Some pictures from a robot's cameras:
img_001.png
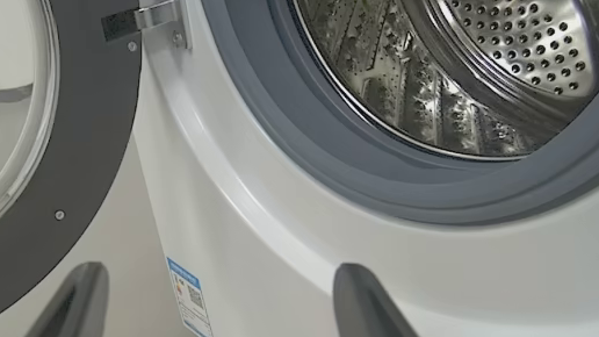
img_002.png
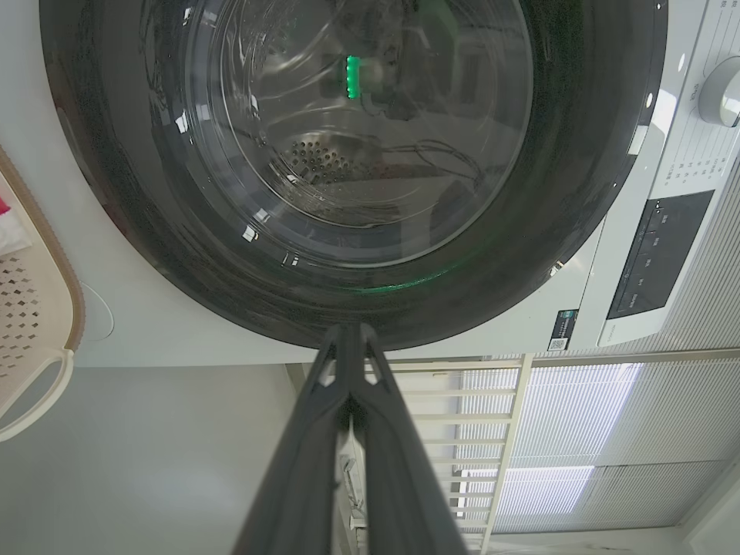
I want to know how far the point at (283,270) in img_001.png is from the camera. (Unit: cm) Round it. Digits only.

48

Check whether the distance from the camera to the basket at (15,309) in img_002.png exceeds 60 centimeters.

nope

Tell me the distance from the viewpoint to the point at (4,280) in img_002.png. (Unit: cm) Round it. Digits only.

38

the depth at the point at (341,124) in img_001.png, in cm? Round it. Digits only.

47

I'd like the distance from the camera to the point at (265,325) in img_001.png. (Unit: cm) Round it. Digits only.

55

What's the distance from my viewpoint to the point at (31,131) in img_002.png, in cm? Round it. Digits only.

36

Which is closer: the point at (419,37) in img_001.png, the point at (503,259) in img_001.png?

point at (503,259) in img_001.png

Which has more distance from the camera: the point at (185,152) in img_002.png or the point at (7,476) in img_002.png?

point at (7,476) in img_002.png

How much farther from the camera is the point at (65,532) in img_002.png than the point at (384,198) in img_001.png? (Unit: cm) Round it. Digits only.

14

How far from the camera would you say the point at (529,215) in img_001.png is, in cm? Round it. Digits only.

33

